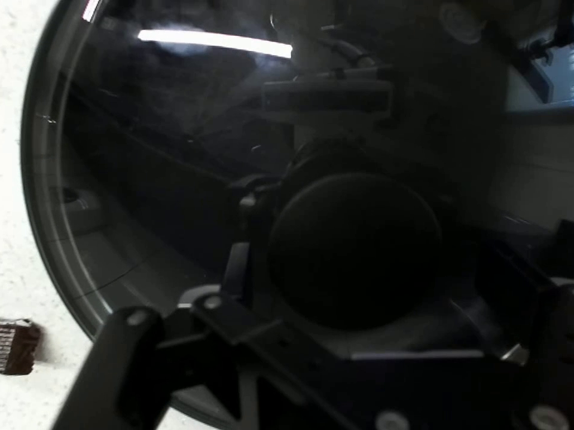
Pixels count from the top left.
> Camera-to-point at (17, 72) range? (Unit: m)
0.24 m
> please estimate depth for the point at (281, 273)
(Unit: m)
0.15 m
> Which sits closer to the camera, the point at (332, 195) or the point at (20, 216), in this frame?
the point at (332, 195)
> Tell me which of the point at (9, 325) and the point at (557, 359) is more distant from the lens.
the point at (9, 325)
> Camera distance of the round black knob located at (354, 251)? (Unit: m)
0.14 m
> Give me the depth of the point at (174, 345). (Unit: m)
0.11 m
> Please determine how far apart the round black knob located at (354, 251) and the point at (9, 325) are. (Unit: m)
0.25 m
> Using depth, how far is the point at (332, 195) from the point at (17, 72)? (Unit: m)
0.20 m
